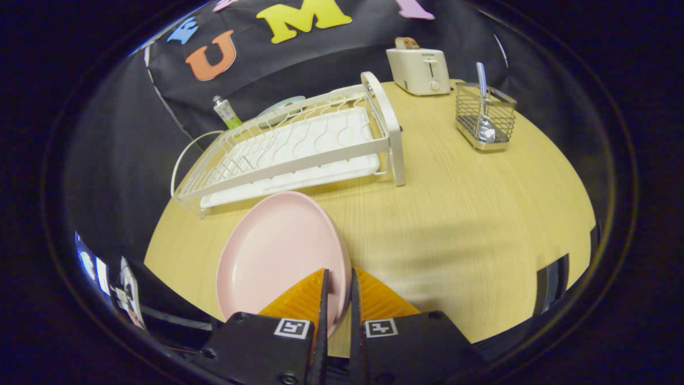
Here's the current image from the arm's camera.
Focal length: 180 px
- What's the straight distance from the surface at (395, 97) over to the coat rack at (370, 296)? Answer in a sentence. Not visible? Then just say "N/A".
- N/A
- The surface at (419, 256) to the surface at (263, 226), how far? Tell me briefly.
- Roughly 18.7 centimetres in a straight line.
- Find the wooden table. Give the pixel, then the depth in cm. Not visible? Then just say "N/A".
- (473, 216), 16.6 centimetres
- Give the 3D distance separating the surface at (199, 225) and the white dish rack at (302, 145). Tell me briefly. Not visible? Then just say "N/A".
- Just about 29.6 centimetres.
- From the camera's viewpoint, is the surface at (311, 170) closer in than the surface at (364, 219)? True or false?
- false
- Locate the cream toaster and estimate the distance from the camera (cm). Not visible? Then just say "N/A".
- (420, 70), 32.4 centimetres
